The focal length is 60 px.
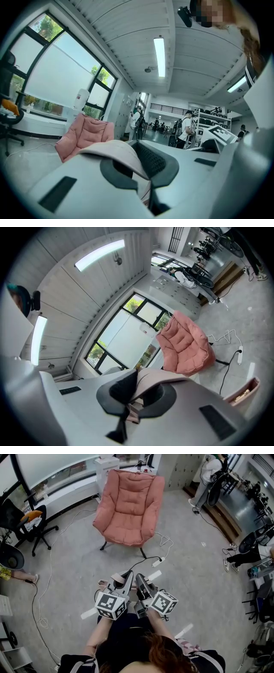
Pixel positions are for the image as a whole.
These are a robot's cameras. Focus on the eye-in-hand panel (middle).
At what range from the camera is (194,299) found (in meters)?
1.689

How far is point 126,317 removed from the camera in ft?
8.213

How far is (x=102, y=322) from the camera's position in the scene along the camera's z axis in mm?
2232

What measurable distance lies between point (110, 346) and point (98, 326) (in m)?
0.873

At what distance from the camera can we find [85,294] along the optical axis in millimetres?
1248

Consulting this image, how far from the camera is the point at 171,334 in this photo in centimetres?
106.7

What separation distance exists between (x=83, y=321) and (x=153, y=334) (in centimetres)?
229.8

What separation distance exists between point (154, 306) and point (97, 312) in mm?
2281

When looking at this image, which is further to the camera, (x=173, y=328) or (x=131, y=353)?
(x=131, y=353)

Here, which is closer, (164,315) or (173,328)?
(173,328)

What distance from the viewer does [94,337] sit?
7.370 feet

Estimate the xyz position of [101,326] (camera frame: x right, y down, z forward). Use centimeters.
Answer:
(-143.0, -41.5, 227.9)

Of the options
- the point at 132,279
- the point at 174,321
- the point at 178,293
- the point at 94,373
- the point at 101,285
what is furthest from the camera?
the point at 132,279

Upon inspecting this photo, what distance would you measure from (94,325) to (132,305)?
5.561 ft

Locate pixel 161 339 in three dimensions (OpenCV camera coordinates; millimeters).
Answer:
(439, 32, 1179)

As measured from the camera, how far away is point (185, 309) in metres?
1.707

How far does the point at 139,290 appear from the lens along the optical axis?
2354 millimetres
